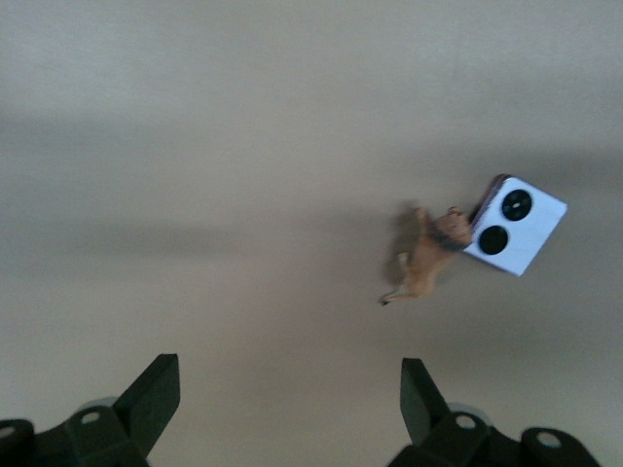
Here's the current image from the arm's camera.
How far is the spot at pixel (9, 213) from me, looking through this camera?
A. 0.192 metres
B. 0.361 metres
B

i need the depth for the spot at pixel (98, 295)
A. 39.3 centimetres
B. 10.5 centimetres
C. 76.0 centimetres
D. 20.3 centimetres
A

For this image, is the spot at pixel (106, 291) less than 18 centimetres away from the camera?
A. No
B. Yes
A

